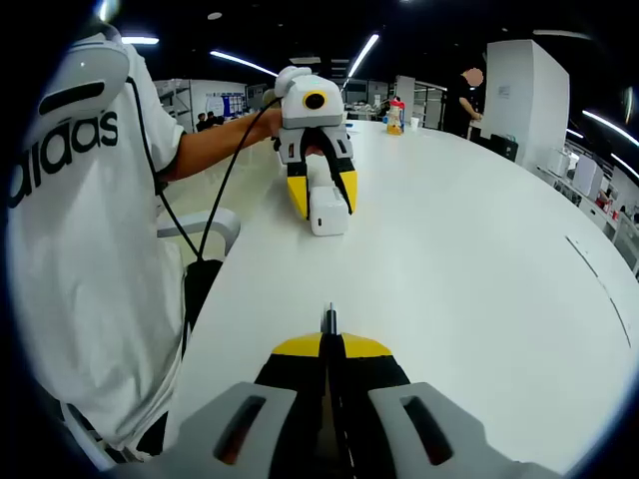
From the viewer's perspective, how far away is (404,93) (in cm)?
542.7

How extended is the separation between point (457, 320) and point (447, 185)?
30.7 centimetres

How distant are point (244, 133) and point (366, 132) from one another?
0.71 m

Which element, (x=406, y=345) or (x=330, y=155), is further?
(x=330, y=155)

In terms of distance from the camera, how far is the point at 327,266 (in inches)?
7.04

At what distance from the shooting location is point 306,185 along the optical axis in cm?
22.3

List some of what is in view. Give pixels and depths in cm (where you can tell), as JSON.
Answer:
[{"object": "white shirt", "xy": [75, 231]}, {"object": "desk", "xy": [479, 249], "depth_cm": 19.6}, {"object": "adapter", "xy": [326, 208], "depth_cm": 20.1}, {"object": "plug", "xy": [327, 320], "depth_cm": 13.3}]

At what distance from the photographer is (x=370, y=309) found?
0.14 m

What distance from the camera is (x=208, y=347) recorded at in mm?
113

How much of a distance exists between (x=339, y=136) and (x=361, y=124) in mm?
1145

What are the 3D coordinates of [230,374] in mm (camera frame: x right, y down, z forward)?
(-61, 80, 100)

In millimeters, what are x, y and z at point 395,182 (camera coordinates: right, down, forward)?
(113, -107, 342)

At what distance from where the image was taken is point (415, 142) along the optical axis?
0.73 m

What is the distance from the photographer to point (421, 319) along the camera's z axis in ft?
0.44

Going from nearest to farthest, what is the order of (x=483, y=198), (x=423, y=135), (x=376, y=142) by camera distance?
1. (x=483, y=198)
2. (x=376, y=142)
3. (x=423, y=135)

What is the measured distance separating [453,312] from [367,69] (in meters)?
7.48

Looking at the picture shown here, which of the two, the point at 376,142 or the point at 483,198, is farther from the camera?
the point at 376,142

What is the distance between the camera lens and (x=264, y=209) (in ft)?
0.85
